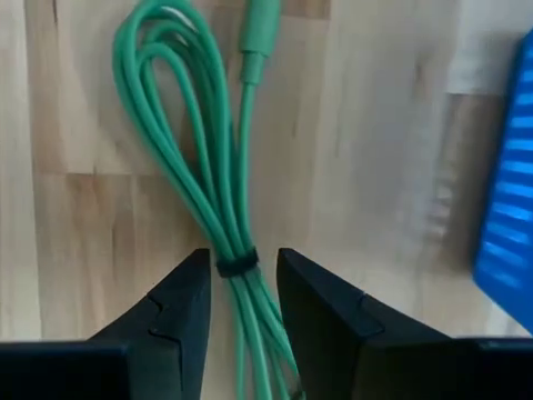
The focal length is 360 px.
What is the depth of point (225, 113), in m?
0.11
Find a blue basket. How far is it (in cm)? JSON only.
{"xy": [520, 257], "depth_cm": 11.1}
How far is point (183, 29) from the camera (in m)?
0.10
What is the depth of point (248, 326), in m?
0.12
